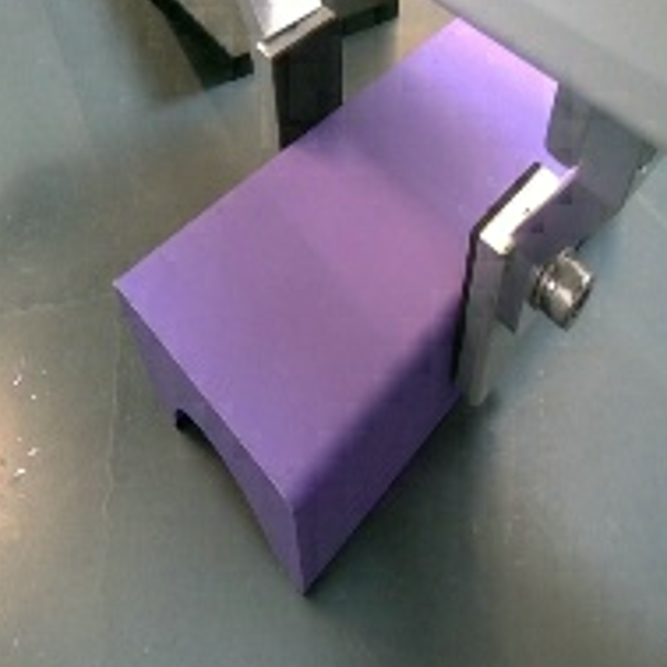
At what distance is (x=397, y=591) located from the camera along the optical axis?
0.400ft

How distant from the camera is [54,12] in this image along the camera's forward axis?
249 millimetres

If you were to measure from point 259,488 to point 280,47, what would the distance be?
0.087m

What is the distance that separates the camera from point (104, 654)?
118 millimetres

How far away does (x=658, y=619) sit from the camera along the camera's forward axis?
117 millimetres

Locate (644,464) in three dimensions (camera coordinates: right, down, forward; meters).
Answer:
(0.080, 0.025, 0.136)

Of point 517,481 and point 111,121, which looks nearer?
point 517,481

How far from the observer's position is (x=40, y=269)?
6.85 inches

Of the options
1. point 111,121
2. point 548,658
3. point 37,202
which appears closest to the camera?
point 548,658

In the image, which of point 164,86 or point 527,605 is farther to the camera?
point 164,86

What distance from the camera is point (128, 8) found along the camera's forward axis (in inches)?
9.83

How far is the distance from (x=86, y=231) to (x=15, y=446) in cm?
6.0

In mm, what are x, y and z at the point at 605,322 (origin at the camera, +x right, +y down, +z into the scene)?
(81, -2, 159)

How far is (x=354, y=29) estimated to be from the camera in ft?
0.778

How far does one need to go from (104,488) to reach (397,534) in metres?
0.072

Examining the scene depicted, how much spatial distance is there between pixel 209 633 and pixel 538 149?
4.89 inches

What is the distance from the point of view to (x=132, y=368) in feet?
0.508

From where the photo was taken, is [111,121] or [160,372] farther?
[111,121]

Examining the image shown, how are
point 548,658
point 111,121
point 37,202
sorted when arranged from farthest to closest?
point 111,121, point 37,202, point 548,658

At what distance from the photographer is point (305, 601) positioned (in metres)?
0.121

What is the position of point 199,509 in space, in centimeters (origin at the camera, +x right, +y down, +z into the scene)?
(-3.2, 3.2, 13.3)

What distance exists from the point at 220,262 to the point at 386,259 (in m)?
0.039
